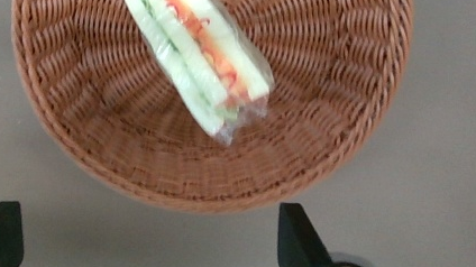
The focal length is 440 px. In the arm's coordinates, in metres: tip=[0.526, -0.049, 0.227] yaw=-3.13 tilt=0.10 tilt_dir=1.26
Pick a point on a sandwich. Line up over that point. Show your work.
Sandwich: pixel (194, 35)
Where the gripper would land: (179, 62)
Offset right in the image ≈ 0.014 m
Offset up in the image ≈ 0.042 m
Image right, in the arm's axes = (cos(yaw), sin(yaw)) = (cos(-3.13), sin(-3.13)) = (-1.000, -0.012)
Image up, in the arm's axes = (-sin(yaw), cos(yaw)) = (0.012, -1.000)
Move = offset right × image right + offset up × image up = 0.014 × (-1.000, -0.012) + 0.042 × (0.012, -1.000) = (-0.013, -0.042) m
New position = tip + move = (0.526, -0.049) + (-0.013, -0.042) = (0.513, -0.091) m
Length of the move = √((-0.013)² + (-0.042)²) = 0.044 m
Lined up to begin with (within 0.02 m)? 0.044 ≥ 0.02, so no
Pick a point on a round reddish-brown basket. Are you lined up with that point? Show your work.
Round reddish-brown basket: pixel (72, 110)
Where the gripper would land: (179, 62)
Offset right in the image ≈ -0.086 m
Offset up in the image ≈ -0.031 m
Image right, in the arm's axes = (cos(yaw), sin(yaw)) = (cos(-3.13), sin(-3.13)) = (-1.000, -0.012)
Image up, in the arm's axes = (-sin(yaw), cos(yaw)) = (0.012, -1.000)
Move = offset right × image right + offset up × image up = -0.086 × (-1.000, -0.012) + (-0.031) × (0.012, -1.000) = (0.086, 0.032) m
New position = tip + move = (0.526, -0.049) + (0.086, 0.032) = (0.612, -0.017) m
Length of the move = √(0.086² + 0.032²) = 0.092 m
Lined up (within 0.02 m)? 0.092 ≥ 0.02, so no
